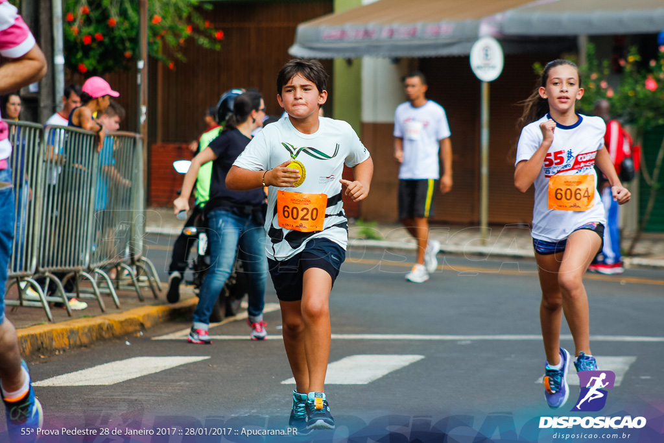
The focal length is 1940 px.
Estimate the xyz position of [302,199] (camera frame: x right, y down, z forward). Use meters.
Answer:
(-0.14, -0.10, 9.11)

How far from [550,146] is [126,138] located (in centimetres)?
748

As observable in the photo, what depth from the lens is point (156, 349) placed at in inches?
565

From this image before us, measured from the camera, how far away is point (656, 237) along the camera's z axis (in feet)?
104

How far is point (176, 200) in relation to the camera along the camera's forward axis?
14.1 m

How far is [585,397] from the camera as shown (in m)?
10.0

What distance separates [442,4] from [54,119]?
17039 mm

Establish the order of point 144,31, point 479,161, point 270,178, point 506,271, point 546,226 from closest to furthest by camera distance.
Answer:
point 270,178
point 546,226
point 144,31
point 506,271
point 479,161

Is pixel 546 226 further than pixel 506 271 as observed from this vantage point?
No

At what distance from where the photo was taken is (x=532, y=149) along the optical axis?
10727mm

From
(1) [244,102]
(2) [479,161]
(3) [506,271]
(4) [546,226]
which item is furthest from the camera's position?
(2) [479,161]

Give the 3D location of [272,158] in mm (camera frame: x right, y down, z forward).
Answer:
(-287, -305, 9375)

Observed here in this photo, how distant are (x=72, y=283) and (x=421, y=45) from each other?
50.5ft

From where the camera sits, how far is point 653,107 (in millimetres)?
25797

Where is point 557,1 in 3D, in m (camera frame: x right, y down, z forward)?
(3.58, -3.48, 30.64)

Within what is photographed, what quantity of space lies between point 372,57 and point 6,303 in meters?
21.2

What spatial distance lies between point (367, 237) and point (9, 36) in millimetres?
24773

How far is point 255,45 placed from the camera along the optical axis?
39.5m

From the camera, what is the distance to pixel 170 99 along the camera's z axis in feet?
135

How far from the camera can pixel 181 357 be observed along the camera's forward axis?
1372 cm

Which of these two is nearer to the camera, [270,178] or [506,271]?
[270,178]

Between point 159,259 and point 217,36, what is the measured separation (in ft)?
41.3
